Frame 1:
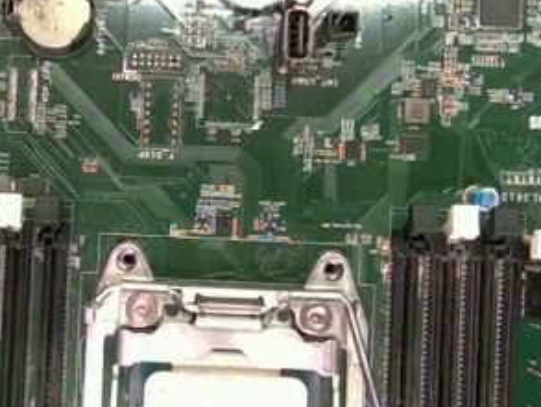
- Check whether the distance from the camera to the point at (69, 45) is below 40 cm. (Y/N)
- Y
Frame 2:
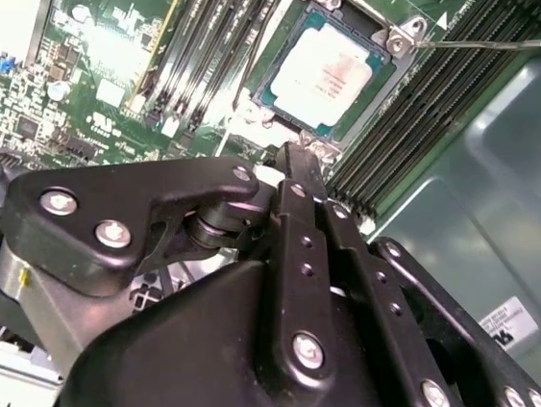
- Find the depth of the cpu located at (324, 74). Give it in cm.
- Its depth is about 19.7 cm.
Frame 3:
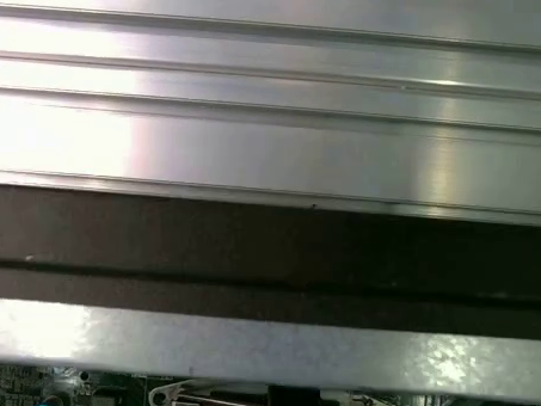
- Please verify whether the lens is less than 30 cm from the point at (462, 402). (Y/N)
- Y
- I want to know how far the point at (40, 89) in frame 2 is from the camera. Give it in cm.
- Estimated at 20.7 cm.
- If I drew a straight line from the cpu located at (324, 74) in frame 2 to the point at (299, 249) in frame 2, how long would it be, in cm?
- Around 13.3 cm, point to point.
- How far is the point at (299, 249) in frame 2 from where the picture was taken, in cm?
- Its depth is about 9.2 cm.
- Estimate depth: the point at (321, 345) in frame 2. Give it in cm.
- Looks like 6.8 cm.
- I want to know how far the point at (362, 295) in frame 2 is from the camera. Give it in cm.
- I'd estimate 9.2 cm.
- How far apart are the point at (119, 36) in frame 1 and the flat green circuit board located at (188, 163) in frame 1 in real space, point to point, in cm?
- It comes to 4.0 cm.
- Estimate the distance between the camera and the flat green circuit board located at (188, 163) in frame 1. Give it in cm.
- The camera is 20.0 cm from the flat green circuit board located at (188, 163) in frame 1.
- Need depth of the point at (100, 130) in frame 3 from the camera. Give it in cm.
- Approximately 22.0 cm.
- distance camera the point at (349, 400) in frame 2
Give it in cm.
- Close to 6.9 cm.
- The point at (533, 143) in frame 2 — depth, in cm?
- I'd say 18.3 cm.
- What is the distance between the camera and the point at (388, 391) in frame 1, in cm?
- Around 20.3 cm.
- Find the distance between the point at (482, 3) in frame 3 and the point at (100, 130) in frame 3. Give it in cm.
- Around 19.0 cm.
